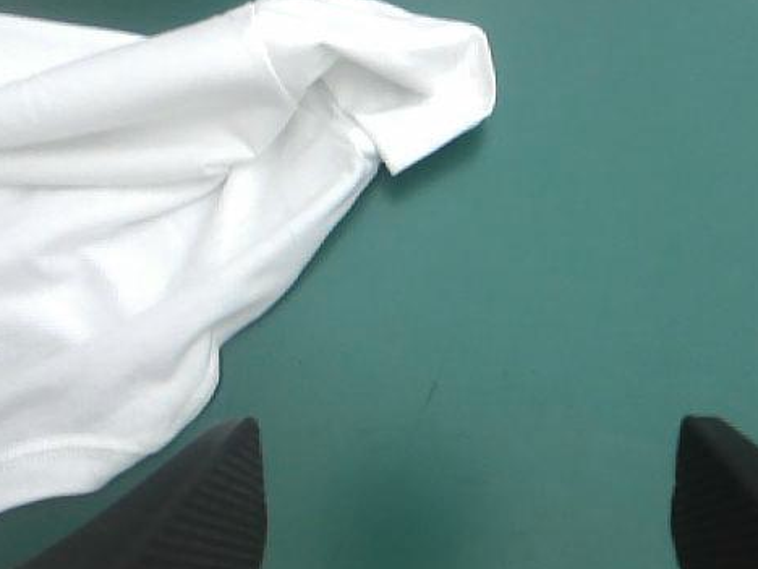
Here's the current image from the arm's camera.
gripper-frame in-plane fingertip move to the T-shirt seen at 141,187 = Left: 16.1 cm, down: 3.4 cm.
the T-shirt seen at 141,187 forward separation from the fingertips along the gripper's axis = 29.1 cm.
